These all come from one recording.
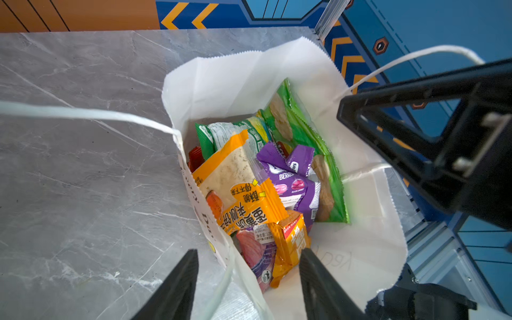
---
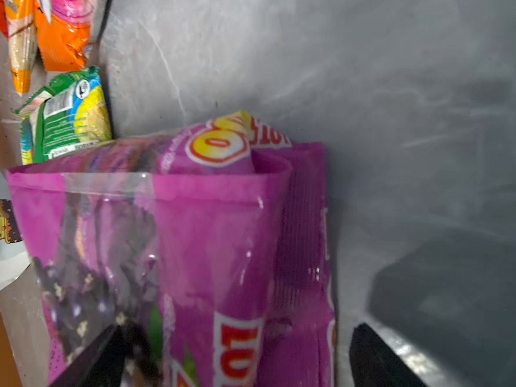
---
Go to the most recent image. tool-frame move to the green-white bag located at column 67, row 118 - 4 inches to the left, 1 inch up, 5 inches forward
